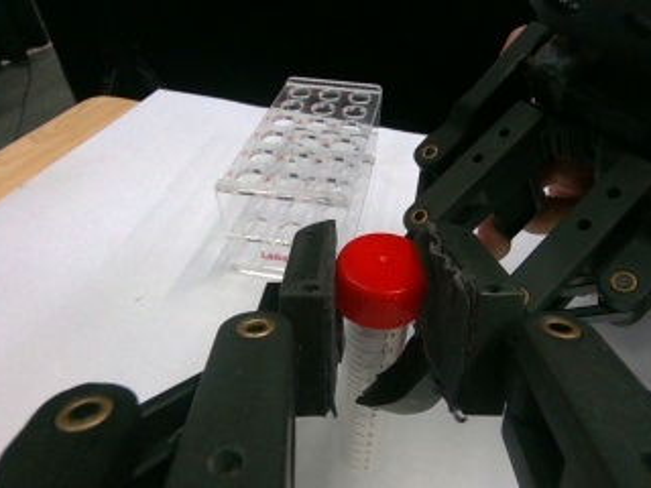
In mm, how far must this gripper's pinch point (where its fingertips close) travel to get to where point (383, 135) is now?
352

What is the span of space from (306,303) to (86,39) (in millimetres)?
1451

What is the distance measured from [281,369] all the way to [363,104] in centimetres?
30.8

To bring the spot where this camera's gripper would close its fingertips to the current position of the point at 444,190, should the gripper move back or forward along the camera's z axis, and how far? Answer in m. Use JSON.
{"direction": "forward", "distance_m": 0.020}

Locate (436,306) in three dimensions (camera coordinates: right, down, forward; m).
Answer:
(0.022, 0.012, 0.087)

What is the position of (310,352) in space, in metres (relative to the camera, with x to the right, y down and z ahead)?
(-0.003, 0.019, 0.077)

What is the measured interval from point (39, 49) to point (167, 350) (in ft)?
8.284

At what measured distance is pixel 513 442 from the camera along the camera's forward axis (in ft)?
0.235

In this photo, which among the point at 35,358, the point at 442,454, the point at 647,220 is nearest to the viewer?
the point at 647,220

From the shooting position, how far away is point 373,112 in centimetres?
33.5

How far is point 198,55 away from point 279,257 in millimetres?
1094

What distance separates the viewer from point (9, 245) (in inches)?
12.85

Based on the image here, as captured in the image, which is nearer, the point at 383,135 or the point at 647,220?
the point at 647,220

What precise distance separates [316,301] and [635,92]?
3.97 inches

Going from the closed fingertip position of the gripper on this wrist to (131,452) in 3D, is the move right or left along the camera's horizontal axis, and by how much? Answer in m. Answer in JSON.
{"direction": "left", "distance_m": 0.038}

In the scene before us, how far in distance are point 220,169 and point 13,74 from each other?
86.65 inches

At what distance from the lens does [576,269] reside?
102 mm

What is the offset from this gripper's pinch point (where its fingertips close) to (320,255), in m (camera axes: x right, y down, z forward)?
(-0.014, -0.005, -0.025)

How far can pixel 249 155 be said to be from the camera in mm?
287

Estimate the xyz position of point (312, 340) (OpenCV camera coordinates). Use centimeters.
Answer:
(-0.2, 1.7, 7.6)

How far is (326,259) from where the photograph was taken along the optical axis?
87mm

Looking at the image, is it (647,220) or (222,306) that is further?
(222,306)

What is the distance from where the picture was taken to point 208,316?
0.281 meters

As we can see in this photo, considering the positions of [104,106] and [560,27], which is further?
[104,106]

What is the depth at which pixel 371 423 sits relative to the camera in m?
0.136

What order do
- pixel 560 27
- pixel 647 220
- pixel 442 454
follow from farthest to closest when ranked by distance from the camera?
pixel 442 454
pixel 560 27
pixel 647 220

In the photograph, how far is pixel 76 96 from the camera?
1.331m
